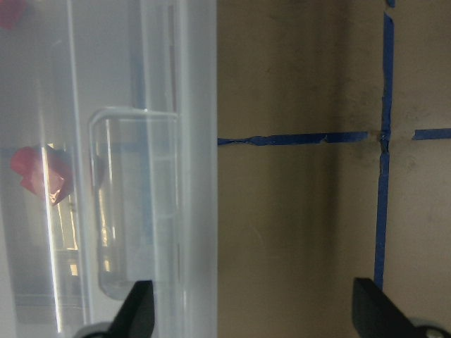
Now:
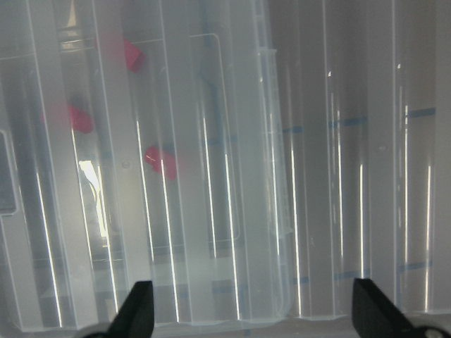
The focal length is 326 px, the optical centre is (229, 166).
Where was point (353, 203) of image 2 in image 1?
[326, 256]
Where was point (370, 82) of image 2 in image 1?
[369, 79]
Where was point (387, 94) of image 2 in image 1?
[392, 100]
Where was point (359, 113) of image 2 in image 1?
[347, 124]
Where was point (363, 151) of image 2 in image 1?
[349, 181]
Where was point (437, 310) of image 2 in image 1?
out of view
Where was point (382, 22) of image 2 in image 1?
out of view
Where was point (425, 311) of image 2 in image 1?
out of view
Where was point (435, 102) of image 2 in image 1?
out of view
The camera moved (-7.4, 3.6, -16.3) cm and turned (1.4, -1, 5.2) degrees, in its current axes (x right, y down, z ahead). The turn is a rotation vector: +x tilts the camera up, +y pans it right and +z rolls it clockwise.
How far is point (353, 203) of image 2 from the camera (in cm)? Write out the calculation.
Same point in image 1: (326, 256)
Lens distortion: small
Corrected for the turn = (326, 256) rotated by (-1.4, 1, -5.2) degrees = (341, 256)
Disparity in y = 256 − 203 = 53 px
Pixels from centre = 256 − 166 = 90 px
Depth = (focal length × move down − pixels from centre × move ahead) / disparity = (326 × 3.6 − 90 × (-16.3)) / 53 = (1173.6 − (-1467)) / 53 = 2640.6 / 53 = 49.8 cm
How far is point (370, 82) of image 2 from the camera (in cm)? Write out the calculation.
Same point in image 1: (369, 79)
Lens distortion: small
Corrected for the turn = (369, 79) rotated by (-1.4, 1, -5.2) degrees = (367, 74)
Disparity in y = 74 − 82 = -8 px, too small to triangulate
Depth by eye ≈ 47.5 cm
